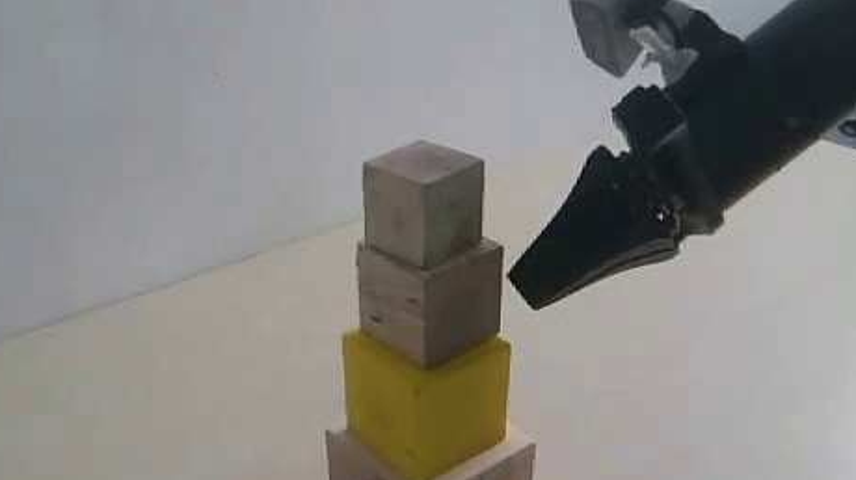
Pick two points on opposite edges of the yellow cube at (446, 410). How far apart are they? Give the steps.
Actual size ≈ 8.1 cm
Endpoints: (346, 406), (506, 413)
Size in the image = sqrt((506 - 346)^2 + (413 - 406)^2) = 160 px
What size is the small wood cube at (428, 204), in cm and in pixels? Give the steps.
Actual size ≈ 5.2 cm
Endpoints: (365, 204), (482, 204)
Size in the image = 482 - 365 = 117 px
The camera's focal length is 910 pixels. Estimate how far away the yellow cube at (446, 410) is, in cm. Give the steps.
Depth = focal length * actual size / size in the image = 910 * 8.1 / 160 = 46.1 cm
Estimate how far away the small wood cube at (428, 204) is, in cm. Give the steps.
Depth = focal length * actual size / size in the image = 910 * 5.2 / 117 = 40.4 cm
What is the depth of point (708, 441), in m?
0.586
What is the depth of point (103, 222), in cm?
71.5
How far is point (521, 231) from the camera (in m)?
0.838
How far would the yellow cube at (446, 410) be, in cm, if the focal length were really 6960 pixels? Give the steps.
Depth = focal length * actual size / size in the image = 6960 * 8.1 / 160 = 352.4 cm
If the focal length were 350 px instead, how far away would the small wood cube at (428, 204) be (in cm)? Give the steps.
Depth = focal length * actual size / size in the image = 350 * 5.2 / 117 = 15.6 cm
